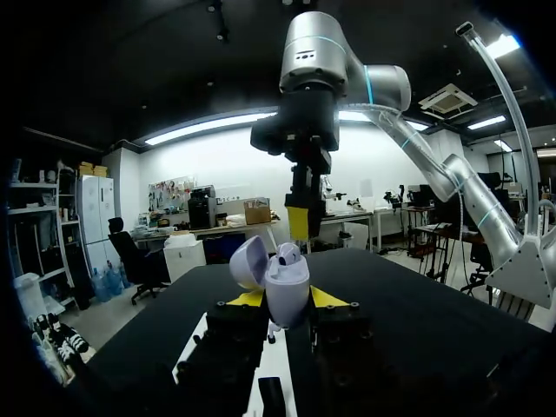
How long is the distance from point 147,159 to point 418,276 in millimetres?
4451

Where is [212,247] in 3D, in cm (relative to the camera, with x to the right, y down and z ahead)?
(-118.9, 43.0, 258.7)

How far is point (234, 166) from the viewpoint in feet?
9.91

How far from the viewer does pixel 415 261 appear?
219.5 cm

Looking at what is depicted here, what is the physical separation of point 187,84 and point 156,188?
2053mm

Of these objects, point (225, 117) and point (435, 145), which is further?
point (435, 145)

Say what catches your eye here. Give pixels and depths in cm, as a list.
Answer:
- seated earbud (288,254): 10.8 cm

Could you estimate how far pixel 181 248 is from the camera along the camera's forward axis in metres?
1.87

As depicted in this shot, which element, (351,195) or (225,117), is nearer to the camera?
(225,117)

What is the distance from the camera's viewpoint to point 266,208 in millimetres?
2518

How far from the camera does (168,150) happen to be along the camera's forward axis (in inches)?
114.83

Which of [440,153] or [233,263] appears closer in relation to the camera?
[233,263]

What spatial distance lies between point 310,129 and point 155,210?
12.596 feet

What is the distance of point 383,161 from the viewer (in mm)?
3195

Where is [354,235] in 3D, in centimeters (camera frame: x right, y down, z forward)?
(106.6, 28.7, 296.4)

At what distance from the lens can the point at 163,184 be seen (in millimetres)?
2905

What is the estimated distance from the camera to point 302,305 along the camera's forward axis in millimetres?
98

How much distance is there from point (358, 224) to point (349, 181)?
842mm
